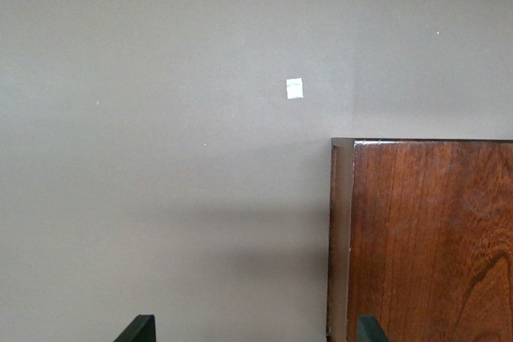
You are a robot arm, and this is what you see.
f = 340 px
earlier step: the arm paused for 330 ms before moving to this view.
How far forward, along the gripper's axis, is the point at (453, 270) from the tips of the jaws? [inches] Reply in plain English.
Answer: Something like 7.3 inches.
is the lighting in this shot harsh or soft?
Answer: pretty soft
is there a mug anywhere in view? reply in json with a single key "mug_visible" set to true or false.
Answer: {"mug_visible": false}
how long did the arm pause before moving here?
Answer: 330 ms
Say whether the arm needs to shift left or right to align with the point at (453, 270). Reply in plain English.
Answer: The answer is right.
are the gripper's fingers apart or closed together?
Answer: the fingers are apart, with a wide gap between them.
